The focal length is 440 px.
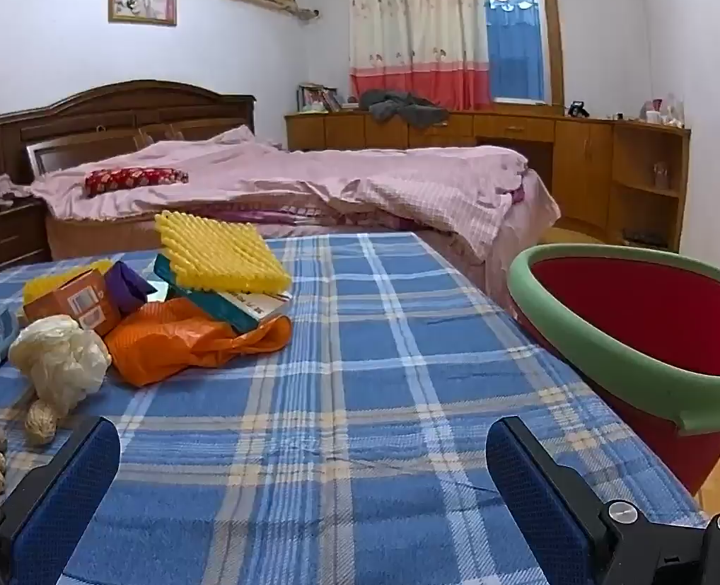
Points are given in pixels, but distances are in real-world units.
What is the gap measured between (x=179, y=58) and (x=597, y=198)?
9.699ft

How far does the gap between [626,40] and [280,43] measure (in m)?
2.914

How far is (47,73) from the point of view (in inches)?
65.56

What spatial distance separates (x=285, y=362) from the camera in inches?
9.85

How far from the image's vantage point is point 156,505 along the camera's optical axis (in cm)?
14.2

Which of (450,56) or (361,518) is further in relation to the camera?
(450,56)

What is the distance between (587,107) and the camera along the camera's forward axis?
2.839m

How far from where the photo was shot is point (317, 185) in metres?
1.054

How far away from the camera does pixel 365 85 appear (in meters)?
3.504

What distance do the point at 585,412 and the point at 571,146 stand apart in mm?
2960

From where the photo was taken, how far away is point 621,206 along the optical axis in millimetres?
2332

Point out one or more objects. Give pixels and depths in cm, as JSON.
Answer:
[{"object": "orange bag", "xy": [182, 340], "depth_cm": 22.9}, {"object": "red bucket", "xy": [663, 375], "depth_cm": 19.0}, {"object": "plaid-covered worktop", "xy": [387, 446], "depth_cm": 18.1}]

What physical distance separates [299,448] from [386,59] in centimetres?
380.0

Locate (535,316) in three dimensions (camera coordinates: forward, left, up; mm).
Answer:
(256, -109, -15)

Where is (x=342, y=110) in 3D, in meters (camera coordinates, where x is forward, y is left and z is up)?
(3.447, 0.117, 1.520)

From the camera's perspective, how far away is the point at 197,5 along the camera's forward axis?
8.124 ft

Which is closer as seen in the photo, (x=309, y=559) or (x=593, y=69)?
(x=309, y=559)

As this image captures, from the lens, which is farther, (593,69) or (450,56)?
(450,56)
